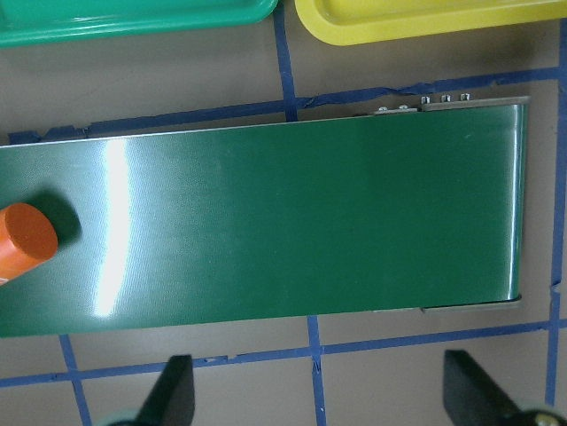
Q1. What's nearer the camera in this picture, the point at (226, 141) or the point at (177, 64)?
A1. The point at (226, 141).

Q2. What's nearer the camera in this picture, the point at (105, 48) or the point at (479, 409)?
A2. The point at (479, 409).

Q3. From the camera's point of view, is the point at (468, 271) more than 70 cm away?
A3. No.

Q4. Give me the depth of the point at (138, 35).
A4. About 33.9 cm.

